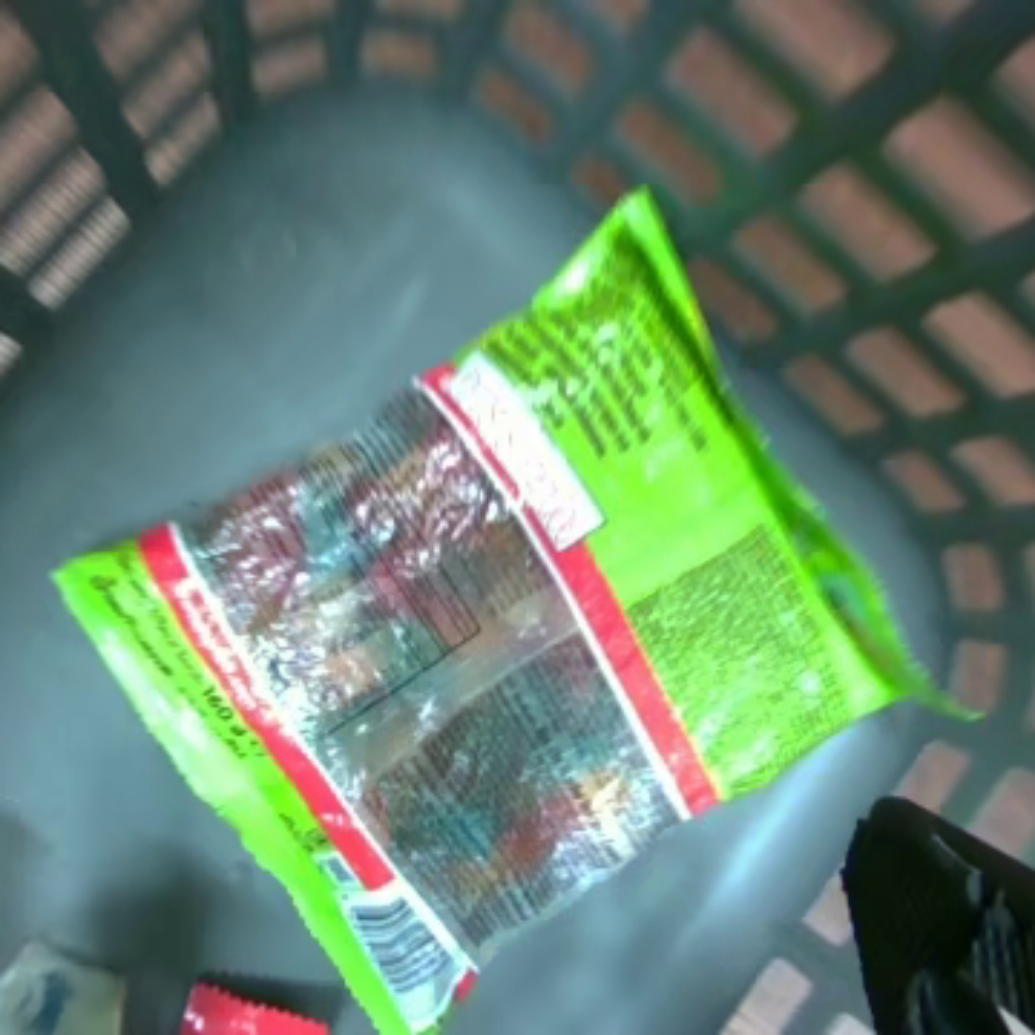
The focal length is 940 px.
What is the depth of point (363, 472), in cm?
23.1
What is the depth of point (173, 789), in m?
0.232
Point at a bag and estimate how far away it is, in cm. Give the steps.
Pixel: (507, 636)
Edges: (223, 812), (768, 458)
Apparent span = √((768 − 223)² + (812 − 458)²) = 650 px
Actual span ≈ 15.9 cm
Depth = focal length × actual span / apparent span = 940 × 15.9 / 650 = 23.0 cm
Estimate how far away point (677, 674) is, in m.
0.232
